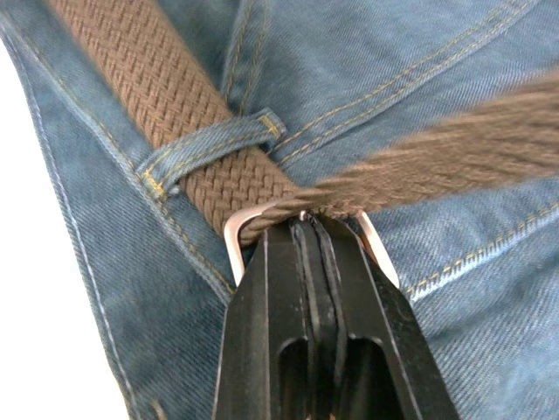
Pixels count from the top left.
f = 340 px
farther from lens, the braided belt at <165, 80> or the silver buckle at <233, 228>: braided belt
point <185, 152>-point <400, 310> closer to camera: point <400, 310>
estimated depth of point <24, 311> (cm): 9.8
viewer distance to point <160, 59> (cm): 11.5
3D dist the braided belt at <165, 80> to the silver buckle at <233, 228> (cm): 5.8
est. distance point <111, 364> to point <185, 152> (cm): 6.1
